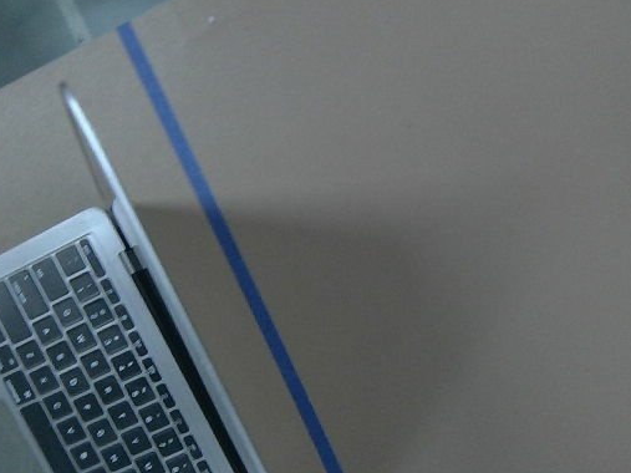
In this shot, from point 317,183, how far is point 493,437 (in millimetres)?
194

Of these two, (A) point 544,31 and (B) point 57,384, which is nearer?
(A) point 544,31

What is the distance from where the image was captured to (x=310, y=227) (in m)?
0.363

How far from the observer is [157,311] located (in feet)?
1.216

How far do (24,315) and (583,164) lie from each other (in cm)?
36.1

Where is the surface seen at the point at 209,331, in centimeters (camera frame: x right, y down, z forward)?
(-6.9, 6.2, 37.9)

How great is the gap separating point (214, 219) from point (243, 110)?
71mm

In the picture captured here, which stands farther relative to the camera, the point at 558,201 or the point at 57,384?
the point at 57,384

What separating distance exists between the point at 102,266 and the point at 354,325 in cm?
16.4

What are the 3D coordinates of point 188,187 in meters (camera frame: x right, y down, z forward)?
(-0.080, -0.031, 0.373)

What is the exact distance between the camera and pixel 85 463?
38.3 cm

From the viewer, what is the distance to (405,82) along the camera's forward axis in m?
0.347

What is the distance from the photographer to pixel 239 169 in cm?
36.7

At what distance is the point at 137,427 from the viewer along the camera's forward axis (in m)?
0.377

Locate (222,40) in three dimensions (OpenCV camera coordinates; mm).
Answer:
(-57, -120, 362)

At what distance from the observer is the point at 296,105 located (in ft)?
1.176

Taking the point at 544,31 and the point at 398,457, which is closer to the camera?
the point at 544,31

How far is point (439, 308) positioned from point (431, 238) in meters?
0.044

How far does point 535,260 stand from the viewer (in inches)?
13.47

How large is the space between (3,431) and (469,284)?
0.321m

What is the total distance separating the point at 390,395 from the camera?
363 millimetres
